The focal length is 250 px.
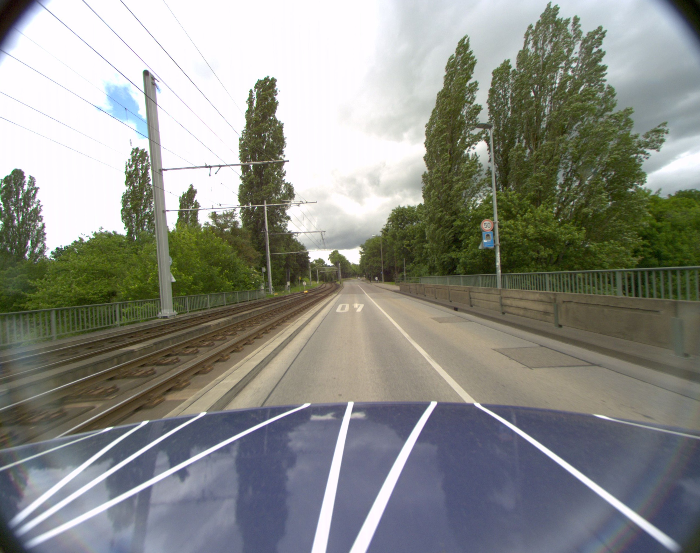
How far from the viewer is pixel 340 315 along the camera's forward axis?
11.5m

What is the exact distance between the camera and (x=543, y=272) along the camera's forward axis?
21030 millimetres

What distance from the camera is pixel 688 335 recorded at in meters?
3.38

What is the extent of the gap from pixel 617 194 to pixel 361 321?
26.3 metres

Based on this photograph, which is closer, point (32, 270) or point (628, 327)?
point (628, 327)

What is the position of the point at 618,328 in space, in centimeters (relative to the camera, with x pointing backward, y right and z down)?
(-433, 470, 87)

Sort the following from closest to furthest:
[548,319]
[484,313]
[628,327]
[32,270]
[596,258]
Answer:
1. [628,327]
2. [548,319]
3. [484,313]
4. [596,258]
5. [32,270]

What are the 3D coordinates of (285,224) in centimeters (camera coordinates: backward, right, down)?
(-3583, -967, -800)

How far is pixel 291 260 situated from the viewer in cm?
4511

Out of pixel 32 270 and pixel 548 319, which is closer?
pixel 548 319

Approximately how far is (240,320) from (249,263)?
20.0 m

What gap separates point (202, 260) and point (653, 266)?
4575 centimetres

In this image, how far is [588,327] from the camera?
4.88 metres

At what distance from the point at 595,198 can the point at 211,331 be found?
28.6 m

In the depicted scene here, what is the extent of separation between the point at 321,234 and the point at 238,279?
1295cm

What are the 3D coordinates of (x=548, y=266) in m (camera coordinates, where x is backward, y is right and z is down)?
(-24.96, 19.98, -1.31)

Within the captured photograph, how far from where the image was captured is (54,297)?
19.3 meters

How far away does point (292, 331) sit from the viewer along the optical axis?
7.60 m

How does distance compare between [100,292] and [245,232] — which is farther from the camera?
[245,232]

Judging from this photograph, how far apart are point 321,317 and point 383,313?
2917 millimetres

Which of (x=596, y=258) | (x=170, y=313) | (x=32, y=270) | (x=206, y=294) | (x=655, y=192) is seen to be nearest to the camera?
(x=170, y=313)

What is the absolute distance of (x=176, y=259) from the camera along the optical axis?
16511 millimetres

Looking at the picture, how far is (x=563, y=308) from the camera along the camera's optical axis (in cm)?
547
